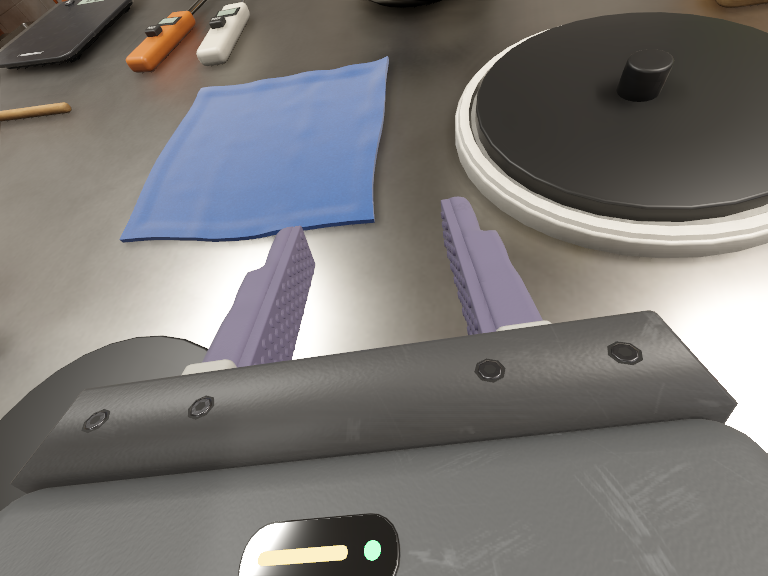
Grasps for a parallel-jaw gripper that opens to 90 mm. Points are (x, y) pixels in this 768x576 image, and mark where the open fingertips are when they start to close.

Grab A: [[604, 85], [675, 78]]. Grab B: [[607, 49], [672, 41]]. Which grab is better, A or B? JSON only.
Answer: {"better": "A", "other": "misses"}

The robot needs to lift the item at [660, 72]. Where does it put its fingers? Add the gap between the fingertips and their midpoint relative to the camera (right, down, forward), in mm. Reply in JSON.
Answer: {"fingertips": [[603, 80], [680, 88]], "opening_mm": 49, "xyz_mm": [183, -146, 262]}

